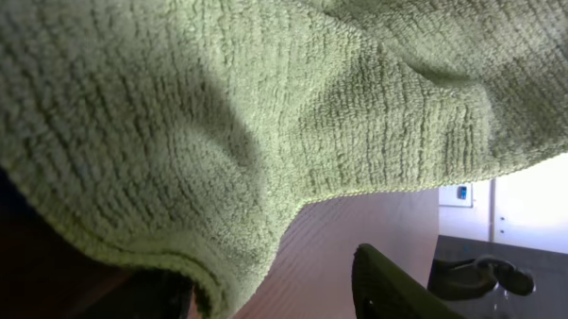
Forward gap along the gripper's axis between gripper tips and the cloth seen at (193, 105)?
2 cm

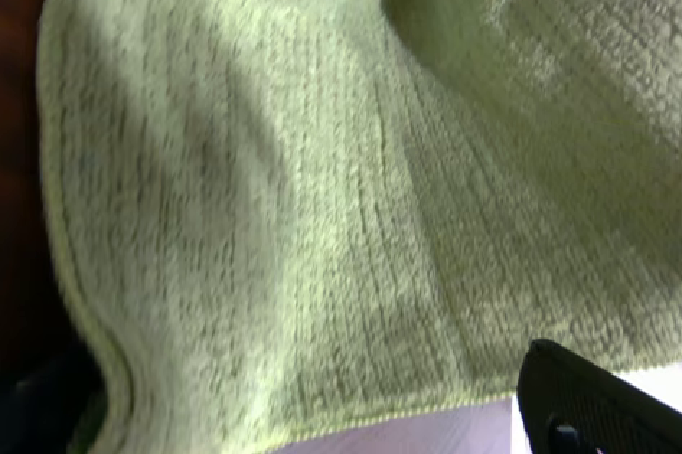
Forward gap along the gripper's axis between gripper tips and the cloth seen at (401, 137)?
10 cm

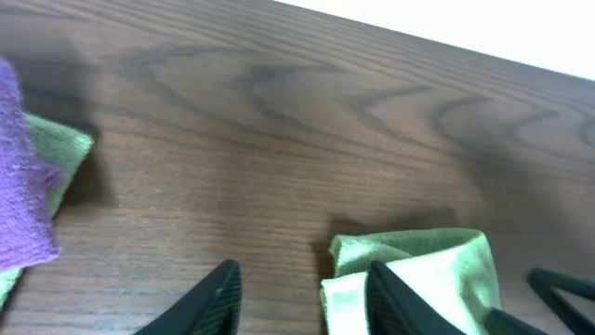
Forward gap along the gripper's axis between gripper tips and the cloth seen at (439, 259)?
10 cm

